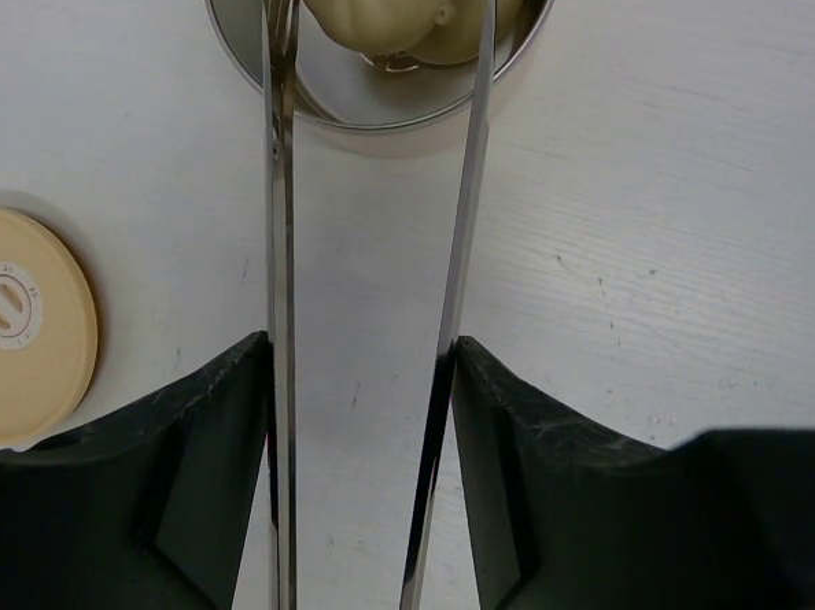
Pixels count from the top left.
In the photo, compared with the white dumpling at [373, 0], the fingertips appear lower.
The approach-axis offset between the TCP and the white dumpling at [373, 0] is 2.3 inches.
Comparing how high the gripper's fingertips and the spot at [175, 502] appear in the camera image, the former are higher.
